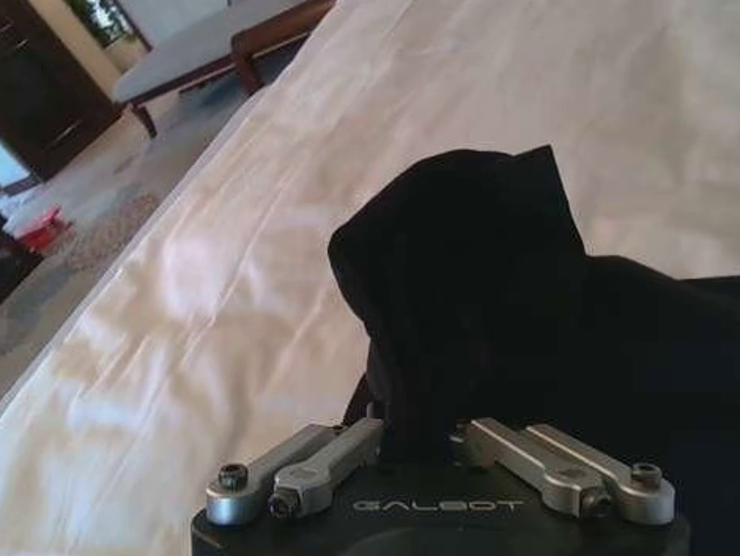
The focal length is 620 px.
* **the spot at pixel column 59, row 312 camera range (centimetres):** 259
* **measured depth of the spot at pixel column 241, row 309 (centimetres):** 55
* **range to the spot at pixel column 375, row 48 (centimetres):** 88
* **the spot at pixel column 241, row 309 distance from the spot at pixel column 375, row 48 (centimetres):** 50
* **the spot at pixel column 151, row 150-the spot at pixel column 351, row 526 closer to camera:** spot at pixel column 351, row 526
